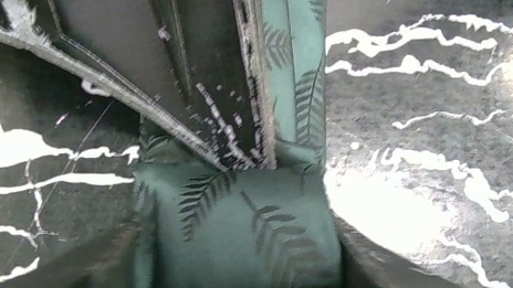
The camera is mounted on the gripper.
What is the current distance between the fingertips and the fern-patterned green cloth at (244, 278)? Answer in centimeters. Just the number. 4
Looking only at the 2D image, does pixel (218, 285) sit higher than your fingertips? no
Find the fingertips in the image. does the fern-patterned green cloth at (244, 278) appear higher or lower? lower
